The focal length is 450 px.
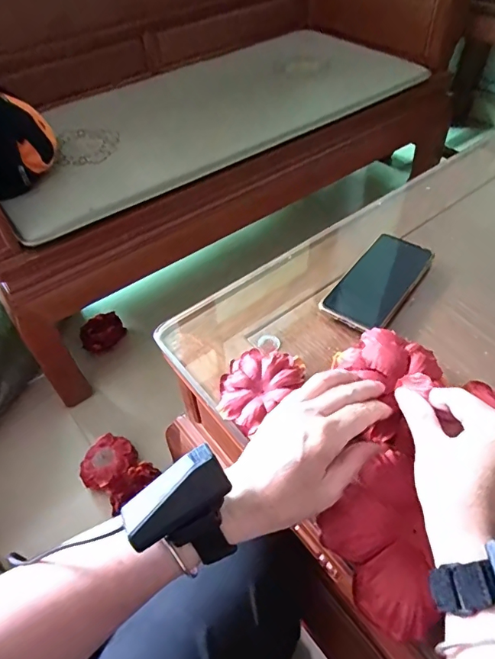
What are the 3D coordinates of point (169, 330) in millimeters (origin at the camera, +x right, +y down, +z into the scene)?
(-90, 1, 517)

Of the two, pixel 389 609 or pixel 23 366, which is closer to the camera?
pixel 389 609

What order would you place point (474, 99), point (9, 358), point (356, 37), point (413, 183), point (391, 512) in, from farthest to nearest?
point (474, 99)
point (356, 37)
point (9, 358)
point (413, 183)
point (391, 512)

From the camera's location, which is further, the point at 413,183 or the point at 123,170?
the point at 123,170

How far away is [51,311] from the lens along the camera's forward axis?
860mm

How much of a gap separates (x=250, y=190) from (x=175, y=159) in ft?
0.95

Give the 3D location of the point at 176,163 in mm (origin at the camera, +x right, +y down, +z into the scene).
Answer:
(-187, -435, 1182)

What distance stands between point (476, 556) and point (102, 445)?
78.2cm

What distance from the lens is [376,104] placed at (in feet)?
3.58

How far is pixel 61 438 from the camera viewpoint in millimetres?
1054

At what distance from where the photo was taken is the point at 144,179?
1.12 metres

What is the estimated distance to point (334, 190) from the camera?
1.32 metres

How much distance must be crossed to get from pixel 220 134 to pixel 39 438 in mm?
999

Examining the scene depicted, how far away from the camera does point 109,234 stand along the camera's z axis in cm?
85.4

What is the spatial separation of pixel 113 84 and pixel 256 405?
1.16 m

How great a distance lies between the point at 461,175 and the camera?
69.0 cm

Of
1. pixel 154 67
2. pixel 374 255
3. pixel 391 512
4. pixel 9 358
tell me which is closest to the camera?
pixel 391 512

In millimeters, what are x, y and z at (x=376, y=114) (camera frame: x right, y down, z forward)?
(323, -536, 1125)

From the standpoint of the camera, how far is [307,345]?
0.49m

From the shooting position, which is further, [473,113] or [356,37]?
[473,113]

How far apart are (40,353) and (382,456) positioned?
768 millimetres

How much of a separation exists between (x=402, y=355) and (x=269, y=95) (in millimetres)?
1239

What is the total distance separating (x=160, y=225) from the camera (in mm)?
911
